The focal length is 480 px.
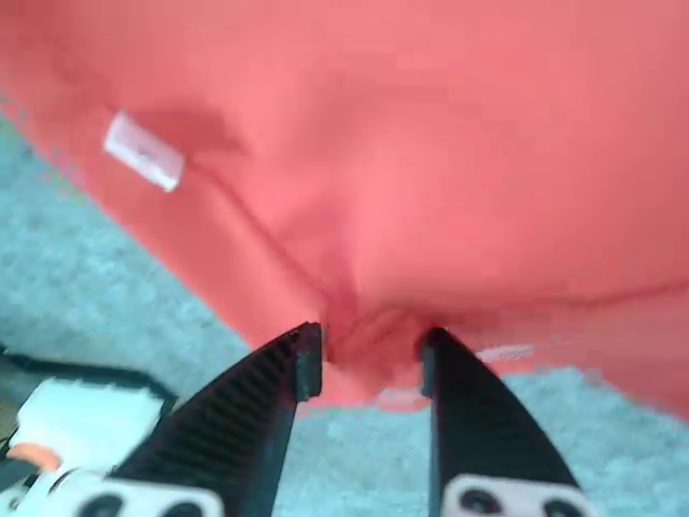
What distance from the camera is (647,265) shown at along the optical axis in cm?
11.2

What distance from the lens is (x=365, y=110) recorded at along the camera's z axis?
0.339 ft

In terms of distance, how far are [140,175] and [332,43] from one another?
0.063 meters

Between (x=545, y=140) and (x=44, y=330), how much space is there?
0.604 ft

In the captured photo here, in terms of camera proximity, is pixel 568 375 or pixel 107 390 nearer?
pixel 568 375

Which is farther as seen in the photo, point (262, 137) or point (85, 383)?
point (85, 383)

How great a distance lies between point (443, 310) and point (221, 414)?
6.6 centimetres

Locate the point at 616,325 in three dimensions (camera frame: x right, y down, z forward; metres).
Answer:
(0.067, 0.017, 0.125)

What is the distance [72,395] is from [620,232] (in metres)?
0.202

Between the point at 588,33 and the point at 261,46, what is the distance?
62 mm

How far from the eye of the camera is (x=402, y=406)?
0.548ft

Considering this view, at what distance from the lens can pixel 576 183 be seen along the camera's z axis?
0.103 meters

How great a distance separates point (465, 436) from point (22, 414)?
0.193 meters

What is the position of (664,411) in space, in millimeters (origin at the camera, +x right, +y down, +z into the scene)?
(90, 45, 142)

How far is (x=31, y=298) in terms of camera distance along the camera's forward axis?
17.2 centimetres

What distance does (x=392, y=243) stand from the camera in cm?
12.5

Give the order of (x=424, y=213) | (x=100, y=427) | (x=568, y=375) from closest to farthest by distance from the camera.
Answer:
(x=424, y=213), (x=568, y=375), (x=100, y=427)

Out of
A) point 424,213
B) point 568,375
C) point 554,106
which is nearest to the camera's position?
point 554,106

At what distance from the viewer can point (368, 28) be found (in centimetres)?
9.2

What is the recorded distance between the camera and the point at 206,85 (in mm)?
107

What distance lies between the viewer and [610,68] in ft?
0.290

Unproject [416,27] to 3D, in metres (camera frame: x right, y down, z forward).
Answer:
(0.011, -0.043, 0.090)

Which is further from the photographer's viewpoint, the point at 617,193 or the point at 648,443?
the point at 648,443
